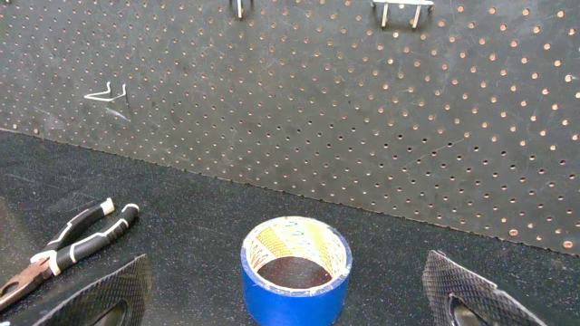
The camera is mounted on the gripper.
How far must the jaws travel forward to reach the level of the pliers located at 63,253? I need it in cm.
13.1 centimetres.
How far do the arm's fingertips sit from the pegboard located at 397,120? I need it in cm.
26.6 centimetres.
In the gripper's own frame, what's the up/down move from the current aim to the blue tape roll located at 278,304? I need it in cm.
Down 11.7 centimetres.
